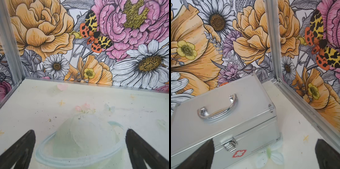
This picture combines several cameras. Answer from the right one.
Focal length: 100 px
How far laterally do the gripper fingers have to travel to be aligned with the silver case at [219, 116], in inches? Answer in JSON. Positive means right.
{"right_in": -4.0}
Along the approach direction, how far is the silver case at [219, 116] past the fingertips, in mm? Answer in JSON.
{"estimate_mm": 120}
